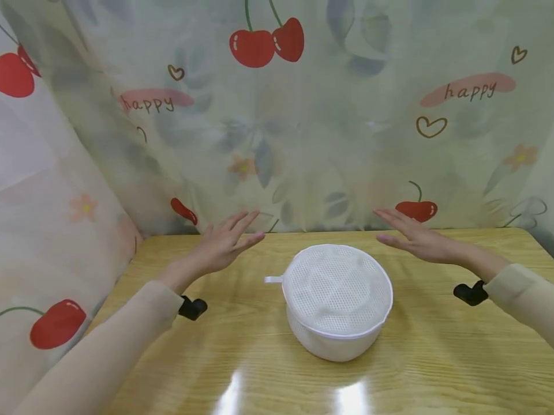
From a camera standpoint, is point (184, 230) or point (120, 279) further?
point (184, 230)

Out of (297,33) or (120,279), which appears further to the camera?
(120,279)

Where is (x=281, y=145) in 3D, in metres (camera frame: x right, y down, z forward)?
(0.010, -0.150, 0.628)

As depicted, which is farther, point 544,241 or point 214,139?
point 544,241

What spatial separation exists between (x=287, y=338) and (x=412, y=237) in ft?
1.013

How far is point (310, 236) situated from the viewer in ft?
2.488

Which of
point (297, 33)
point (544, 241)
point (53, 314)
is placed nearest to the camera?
point (297, 33)

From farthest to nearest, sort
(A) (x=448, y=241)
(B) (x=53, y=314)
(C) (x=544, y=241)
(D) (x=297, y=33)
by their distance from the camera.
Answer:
(C) (x=544, y=241) → (B) (x=53, y=314) → (D) (x=297, y=33) → (A) (x=448, y=241)

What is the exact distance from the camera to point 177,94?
55.9cm

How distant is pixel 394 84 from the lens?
510mm

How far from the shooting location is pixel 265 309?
0.593 meters

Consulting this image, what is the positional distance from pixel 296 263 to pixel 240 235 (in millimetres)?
116

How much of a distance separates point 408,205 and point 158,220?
2.164 ft

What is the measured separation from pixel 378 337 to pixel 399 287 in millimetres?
131

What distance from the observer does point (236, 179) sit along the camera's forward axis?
26.71 inches

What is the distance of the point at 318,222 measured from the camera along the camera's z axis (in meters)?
0.757

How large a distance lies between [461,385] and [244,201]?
570mm

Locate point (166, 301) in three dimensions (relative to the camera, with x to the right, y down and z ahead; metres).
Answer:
(-0.149, 0.142, 0.397)

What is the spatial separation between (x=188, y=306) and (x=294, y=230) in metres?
0.392

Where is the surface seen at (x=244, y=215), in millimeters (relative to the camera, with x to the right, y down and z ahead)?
(-63, 18, 568)

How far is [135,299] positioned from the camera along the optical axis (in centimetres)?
38.9

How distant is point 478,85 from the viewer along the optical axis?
1.613ft

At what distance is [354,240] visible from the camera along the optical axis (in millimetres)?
721
